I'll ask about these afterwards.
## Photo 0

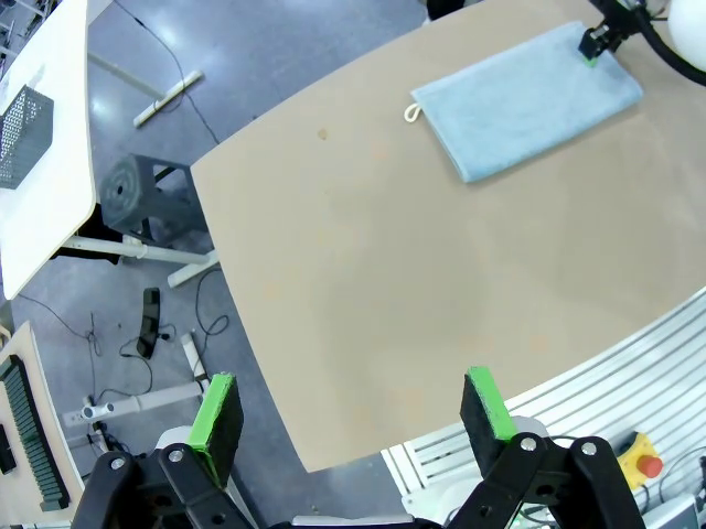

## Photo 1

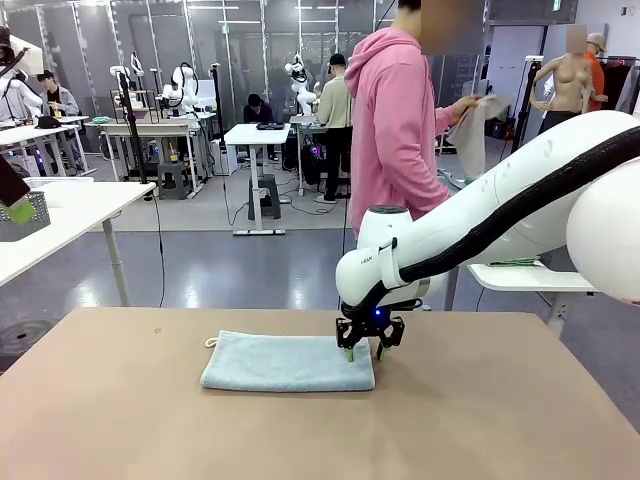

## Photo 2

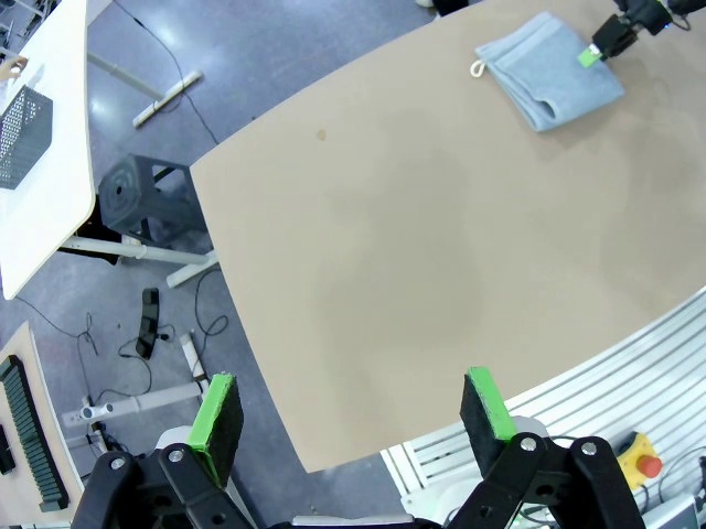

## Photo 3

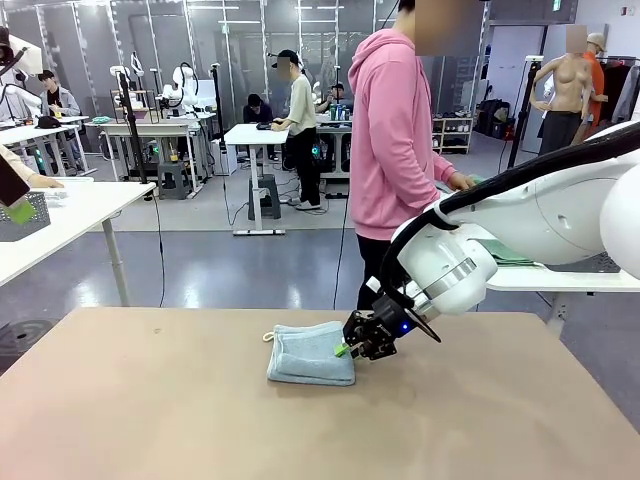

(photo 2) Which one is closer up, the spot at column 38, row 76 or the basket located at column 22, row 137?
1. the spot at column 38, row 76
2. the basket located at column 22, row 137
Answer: 2. the basket located at column 22, row 137
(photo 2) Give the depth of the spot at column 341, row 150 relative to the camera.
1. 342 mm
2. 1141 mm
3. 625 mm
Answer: 3. 625 mm
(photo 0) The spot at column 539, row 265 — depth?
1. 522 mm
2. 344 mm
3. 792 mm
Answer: 1. 522 mm
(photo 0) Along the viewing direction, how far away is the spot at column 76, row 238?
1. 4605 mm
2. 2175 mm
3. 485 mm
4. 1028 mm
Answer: 4. 1028 mm
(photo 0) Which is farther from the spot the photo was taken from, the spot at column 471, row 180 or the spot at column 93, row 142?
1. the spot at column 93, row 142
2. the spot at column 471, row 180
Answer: 1. the spot at column 93, row 142
